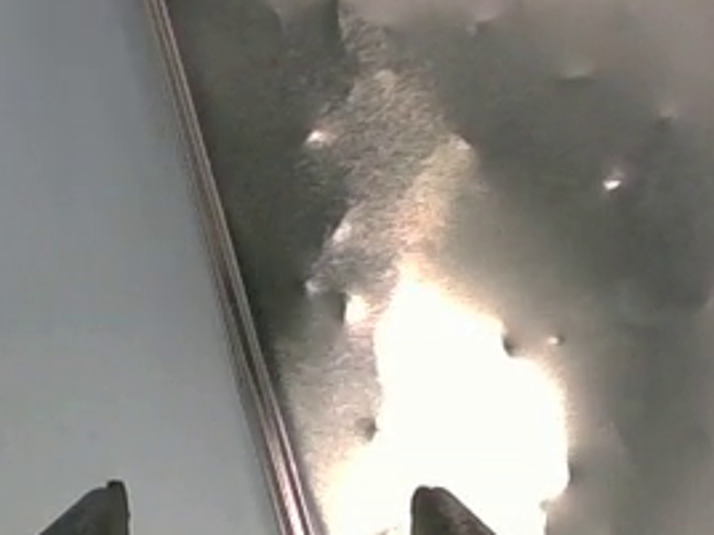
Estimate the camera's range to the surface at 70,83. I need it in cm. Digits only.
17.7
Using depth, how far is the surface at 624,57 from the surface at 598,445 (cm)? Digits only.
7.4
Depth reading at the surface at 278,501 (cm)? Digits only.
19.3
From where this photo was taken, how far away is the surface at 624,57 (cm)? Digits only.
19.9
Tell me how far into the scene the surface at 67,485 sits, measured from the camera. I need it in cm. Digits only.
18.3
